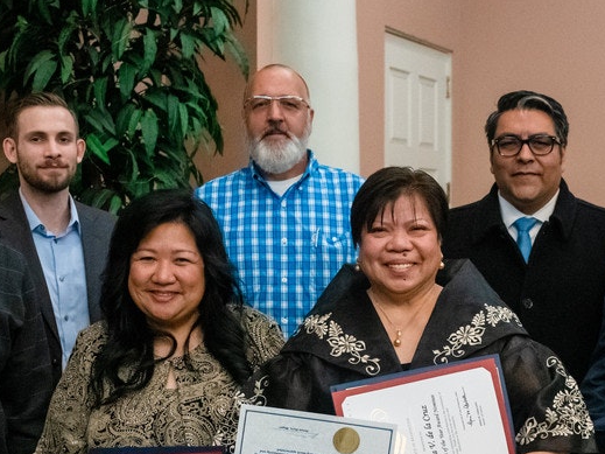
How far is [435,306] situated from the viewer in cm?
192

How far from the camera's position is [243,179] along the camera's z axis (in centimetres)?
297

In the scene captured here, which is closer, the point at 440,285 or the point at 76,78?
the point at 440,285

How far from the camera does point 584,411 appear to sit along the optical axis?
74.4 inches

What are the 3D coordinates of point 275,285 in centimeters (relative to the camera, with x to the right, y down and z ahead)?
(-7, 17, 279)

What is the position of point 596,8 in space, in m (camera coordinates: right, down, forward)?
(1.78, -1.33, 5.85)

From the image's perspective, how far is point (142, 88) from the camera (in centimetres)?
398

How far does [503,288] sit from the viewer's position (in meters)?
2.64

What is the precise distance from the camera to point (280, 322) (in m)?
2.77

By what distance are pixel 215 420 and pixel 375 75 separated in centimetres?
387

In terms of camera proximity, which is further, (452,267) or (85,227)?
(85,227)

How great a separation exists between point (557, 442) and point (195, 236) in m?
0.83

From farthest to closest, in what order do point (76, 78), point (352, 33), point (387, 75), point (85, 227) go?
1. point (387, 75)
2. point (352, 33)
3. point (76, 78)
4. point (85, 227)

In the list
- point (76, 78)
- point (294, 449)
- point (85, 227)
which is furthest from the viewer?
point (76, 78)

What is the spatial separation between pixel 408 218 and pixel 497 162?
35.0 inches

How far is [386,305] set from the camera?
196 centimetres

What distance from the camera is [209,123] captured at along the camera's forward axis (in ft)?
12.1

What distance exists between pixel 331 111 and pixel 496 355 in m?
2.85

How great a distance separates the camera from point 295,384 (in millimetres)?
1870

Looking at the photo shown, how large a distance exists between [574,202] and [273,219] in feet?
2.83

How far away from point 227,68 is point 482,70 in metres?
2.05

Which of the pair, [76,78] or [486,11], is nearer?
[76,78]

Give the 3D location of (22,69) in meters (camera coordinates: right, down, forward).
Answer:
(-0.95, -0.54, 3.58)
